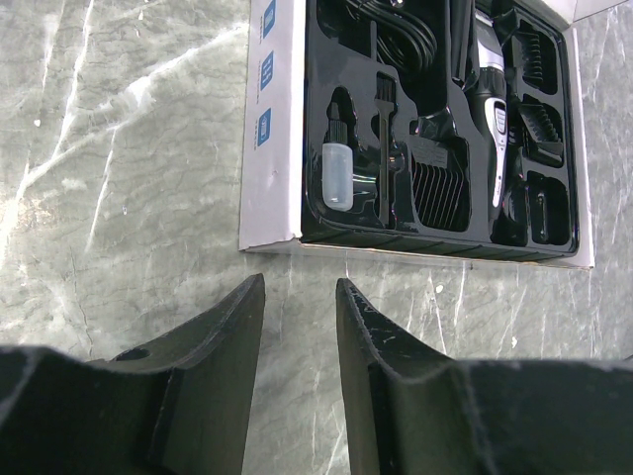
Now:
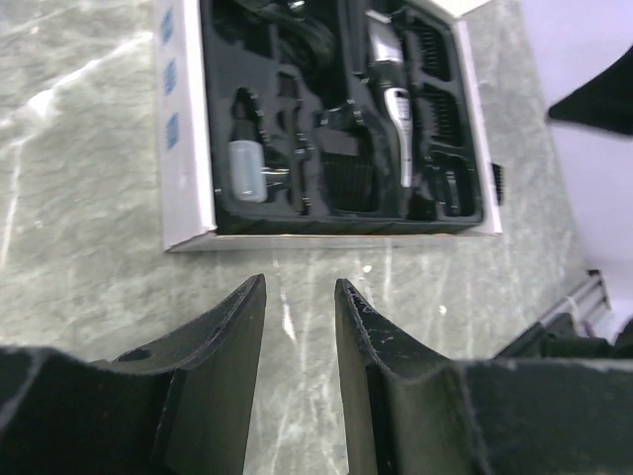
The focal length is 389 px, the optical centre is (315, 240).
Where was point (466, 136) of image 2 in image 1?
[564, 155]
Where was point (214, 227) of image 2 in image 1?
[300, 234]
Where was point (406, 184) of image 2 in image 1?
[496, 204]
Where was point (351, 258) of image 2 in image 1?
[424, 276]
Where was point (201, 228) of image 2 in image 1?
[287, 233]
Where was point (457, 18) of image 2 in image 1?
[568, 24]
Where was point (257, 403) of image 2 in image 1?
[313, 418]
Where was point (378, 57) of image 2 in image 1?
[479, 63]
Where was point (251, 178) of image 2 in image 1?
[340, 184]
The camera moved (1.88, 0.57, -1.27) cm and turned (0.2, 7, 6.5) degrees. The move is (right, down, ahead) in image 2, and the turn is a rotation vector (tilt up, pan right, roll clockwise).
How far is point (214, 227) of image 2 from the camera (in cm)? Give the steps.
Same point in image 1: (300, 234)
Lens distortion: small
Corrected for the turn = (300, 234) rotated by (-0.2, -7, -6.5) degrees = (252, 240)
Shift in x = 252 - 214 = 38 px
Pixels from centre = 252 - 315 = -63 px
Depth = (focal length · move right - pixels from centre · move ahead) / shift = (389 · 1.88 - (-63) · (-1.27)) / 38 = (731.32 - 80.01) / 38 = 651.31 / 38 = 17.1 cm
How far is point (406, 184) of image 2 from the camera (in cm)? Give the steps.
Same point in image 1: (496, 204)
Lens distortion: small
Corrected for the turn = (496, 204) rotated by (-0.2, -7, -6.5) degrees = (436, 190)
Shift in x = 436 - 406 = 30 px
Pixels from centre = 436 - 315 = 121 px
Depth = (focal length · move right - pixels from centre · move ahead) / shift = (389 · 1.88 - 121 · (-1.27)) / 30 = (731.32 - (-153.67)) / 30 = 884.99 / 30 = 29.5 cm
